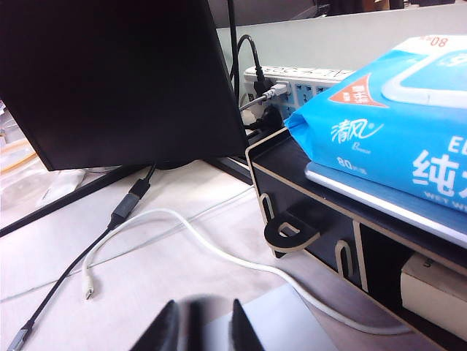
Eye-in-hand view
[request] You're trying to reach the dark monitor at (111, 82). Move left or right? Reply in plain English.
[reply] Should be left.
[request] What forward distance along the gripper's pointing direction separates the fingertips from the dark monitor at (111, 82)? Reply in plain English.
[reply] Something like 34.8 cm.
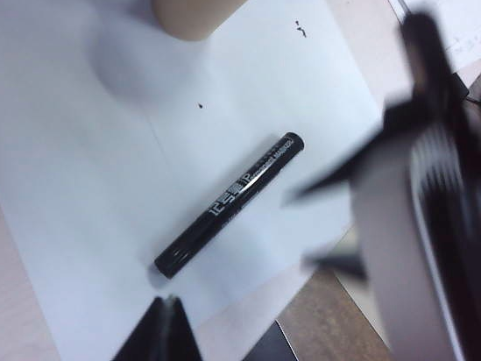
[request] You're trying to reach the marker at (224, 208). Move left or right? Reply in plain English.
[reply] Should be right.
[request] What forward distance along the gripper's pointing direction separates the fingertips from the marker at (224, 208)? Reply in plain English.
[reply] Something like 14.4 cm.
